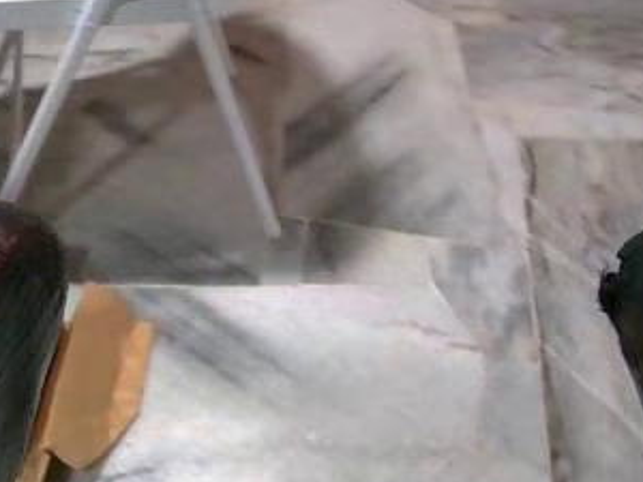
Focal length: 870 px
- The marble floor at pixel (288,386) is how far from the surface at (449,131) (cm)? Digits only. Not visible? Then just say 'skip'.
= 54.2
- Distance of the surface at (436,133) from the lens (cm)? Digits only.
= 137.5
